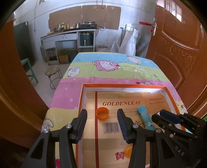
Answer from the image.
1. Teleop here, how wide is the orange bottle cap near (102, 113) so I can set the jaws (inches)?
I'd put it at 1.2 in.
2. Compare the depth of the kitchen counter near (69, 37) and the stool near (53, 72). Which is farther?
The kitchen counter is the farther one.
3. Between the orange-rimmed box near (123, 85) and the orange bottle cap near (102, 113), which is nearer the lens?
The orange bottle cap is nearer the lens.
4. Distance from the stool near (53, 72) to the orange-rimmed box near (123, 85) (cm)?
That's roughly 106.5 cm.
